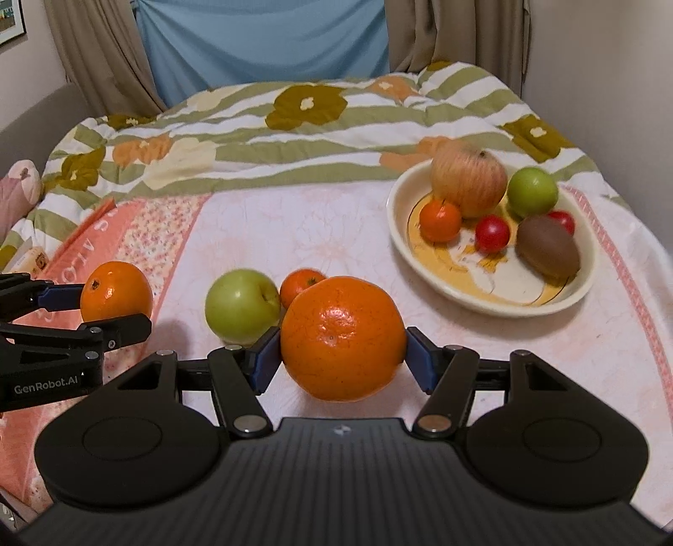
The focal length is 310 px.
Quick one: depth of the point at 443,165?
About 25.3 centimetres.
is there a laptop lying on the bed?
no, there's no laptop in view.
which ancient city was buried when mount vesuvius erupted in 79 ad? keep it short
pompeii
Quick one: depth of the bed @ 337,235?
About 28.8 centimetres.
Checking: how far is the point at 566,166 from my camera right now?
About 58.8 centimetres.
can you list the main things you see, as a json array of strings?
["black grippers", "orange fruits", "green apple", "plate with assorted produce", "striped flowered quilt", "pink and white cloth", "blue curtain", "brown curtains"]
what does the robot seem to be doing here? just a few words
picking up round fruit
